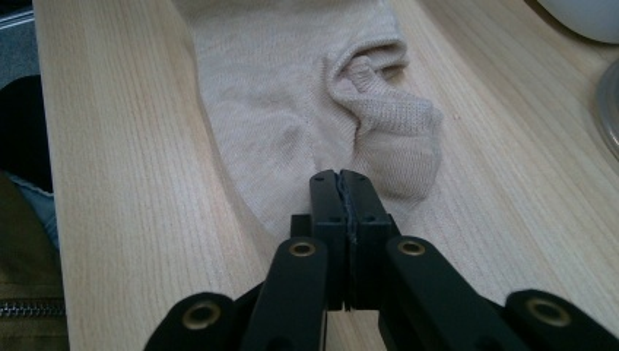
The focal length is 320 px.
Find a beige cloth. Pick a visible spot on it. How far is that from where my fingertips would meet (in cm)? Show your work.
Where the fingertips would meet: at (334, 193), depth ≈ 11.2 cm
Beige cloth: at (308, 113), depth ≈ 11.5 cm
Ahead = object depth - fingertip depth = 11.5 - 11.2 = 0.3 cm
Right of the fingertips ≈ -0.9 cm
Down from the fingertips ≈ -2.9 cm
Straight-line distance = √(ahead² + right² + down²) = √(0.3² + (-0.9)² + (-2.9)²) = 3.1 cm
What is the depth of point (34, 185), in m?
0.20
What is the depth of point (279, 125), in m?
0.12
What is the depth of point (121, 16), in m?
0.15
